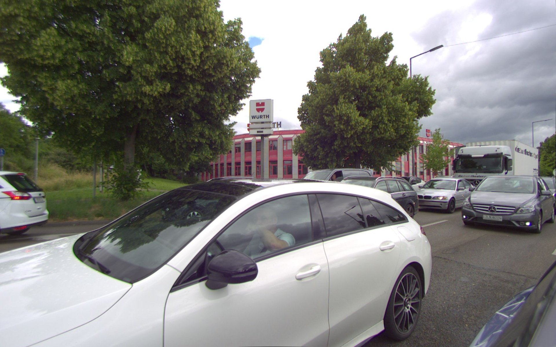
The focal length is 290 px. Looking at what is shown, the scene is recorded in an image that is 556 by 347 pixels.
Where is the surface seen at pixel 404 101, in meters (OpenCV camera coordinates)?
(7.54, -3.83, 16.63)

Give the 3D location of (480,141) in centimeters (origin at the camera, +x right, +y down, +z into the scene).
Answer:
(1321, -178, 1844)

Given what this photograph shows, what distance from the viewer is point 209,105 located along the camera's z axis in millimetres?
11135

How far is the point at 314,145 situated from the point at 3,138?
29344 millimetres

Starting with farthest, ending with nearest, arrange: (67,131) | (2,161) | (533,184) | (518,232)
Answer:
1. (2,161)
2. (67,131)
3. (533,184)
4. (518,232)

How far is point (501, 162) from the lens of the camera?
16.7 meters

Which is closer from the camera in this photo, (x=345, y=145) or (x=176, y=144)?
(x=176, y=144)

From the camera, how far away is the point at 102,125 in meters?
12.5

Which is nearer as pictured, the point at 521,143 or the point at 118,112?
the point at 118,112

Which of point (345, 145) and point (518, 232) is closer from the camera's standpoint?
point (518, 232)

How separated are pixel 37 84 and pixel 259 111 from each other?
18.4 metres

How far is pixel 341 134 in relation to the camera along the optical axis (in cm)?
1752

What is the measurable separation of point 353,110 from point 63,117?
13.5 meters

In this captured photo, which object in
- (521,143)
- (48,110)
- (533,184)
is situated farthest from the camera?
(521,143)

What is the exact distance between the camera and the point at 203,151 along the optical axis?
1175 cm

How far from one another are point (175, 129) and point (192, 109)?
1099mm

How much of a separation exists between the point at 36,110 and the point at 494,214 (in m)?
15.2

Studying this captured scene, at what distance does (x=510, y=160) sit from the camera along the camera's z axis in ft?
51.3

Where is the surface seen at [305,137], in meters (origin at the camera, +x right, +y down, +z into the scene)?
(2.11, -2.11, 19.41)

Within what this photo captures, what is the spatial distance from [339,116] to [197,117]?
28.1ft

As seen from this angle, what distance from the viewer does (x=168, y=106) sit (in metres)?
9.38

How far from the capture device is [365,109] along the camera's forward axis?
18348 mm

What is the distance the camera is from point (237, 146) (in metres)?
44.3
